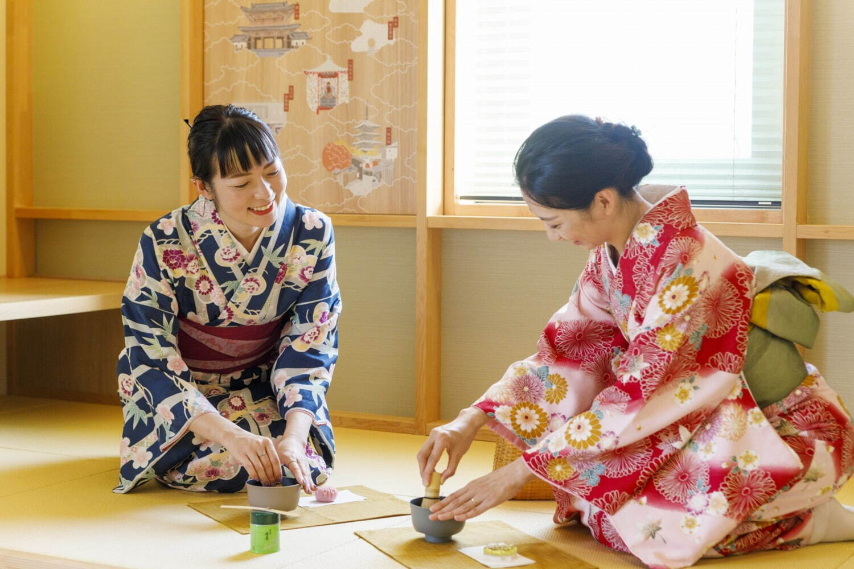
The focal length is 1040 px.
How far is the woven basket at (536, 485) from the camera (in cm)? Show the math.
Edges: (498, 436), (552, 500)
Physical size ≈ 22.7 cm
Size in the image = √((552 - 498)² + (500 - 436)²) = 84 px
Depth = focal length × physical size / size in the image = 1040 × 22.7 / 84 = 281.0 cm
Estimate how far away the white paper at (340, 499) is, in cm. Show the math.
Edges: (298, 505), (362, 496)
Physical size ≈ 16.9 cm
Size in the image = √((362 - 298)² + (505 - 496)²) = 65 px
Depth = focal length × physical size / size in the image = 1040 × 16.9 / 65 = 270.4 cm
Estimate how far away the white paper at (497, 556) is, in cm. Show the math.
Edges: (459, 549), (535, 562)
Physical size ≈ 16.1 cm
Size in the image = √((535 - 459)² + (562 - 549)²) = 77 px
Depth = focal length × physical size / size in the image = 1040 × 16.1 / 77 = 217.5 cm
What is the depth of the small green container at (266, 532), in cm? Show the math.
Edges: (263, 510), (263, 554)
Physical size ≈ 9.7 cm
Size in the image = 554 - 510 = 44 px
Depth = focal length × physical size / size in the image = 1040 × 9.7 / 44 = 229.3 cm
